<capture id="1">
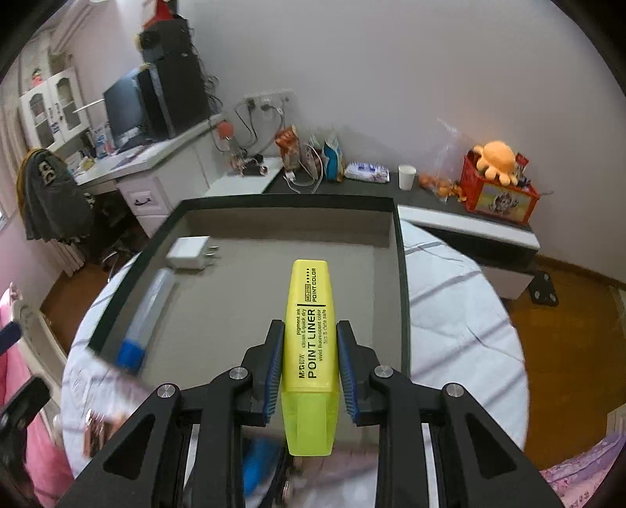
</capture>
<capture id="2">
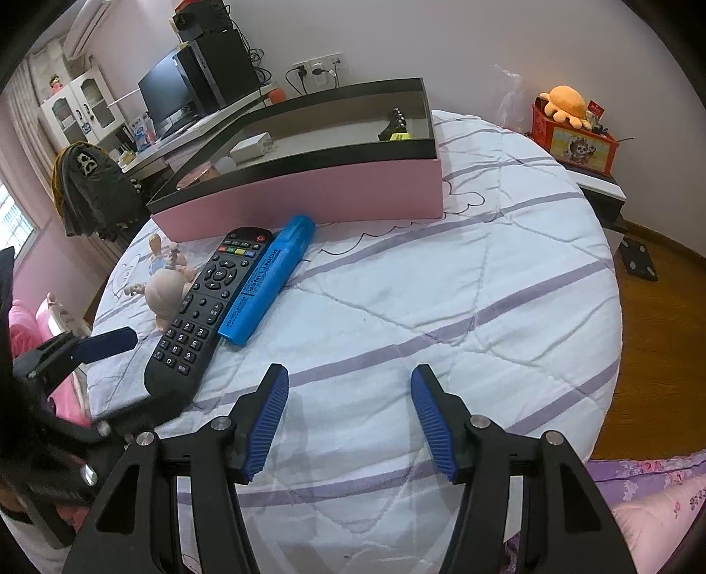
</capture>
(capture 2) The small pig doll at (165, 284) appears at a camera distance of 17 centimeters.
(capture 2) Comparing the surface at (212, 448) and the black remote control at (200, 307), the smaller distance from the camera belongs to the surface at (212, 448).
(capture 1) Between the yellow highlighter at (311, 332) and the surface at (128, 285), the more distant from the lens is the surface at (128, 285).
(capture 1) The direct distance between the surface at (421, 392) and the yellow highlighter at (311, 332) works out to 6 centimeters.
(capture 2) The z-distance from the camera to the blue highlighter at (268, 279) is 16 centimeters.
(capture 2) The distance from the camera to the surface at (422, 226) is 17 centimeters.
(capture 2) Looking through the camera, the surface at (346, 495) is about 9 centimeters away.
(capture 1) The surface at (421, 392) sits 7 centimeters from the camera.
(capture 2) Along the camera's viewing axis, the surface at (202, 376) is 14 centimeters out.
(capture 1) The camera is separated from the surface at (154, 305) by 22 centimeters.
